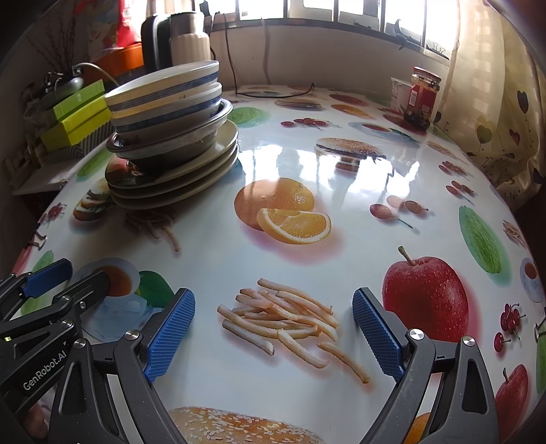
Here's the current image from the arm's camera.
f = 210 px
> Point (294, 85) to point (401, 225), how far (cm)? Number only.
55.0
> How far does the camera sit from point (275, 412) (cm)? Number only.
7.6
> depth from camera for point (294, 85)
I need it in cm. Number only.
50.1
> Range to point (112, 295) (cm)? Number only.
11.5
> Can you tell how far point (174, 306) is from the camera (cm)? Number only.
8.8
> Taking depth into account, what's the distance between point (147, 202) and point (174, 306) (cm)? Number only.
10.0
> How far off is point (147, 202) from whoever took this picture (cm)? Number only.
14.8
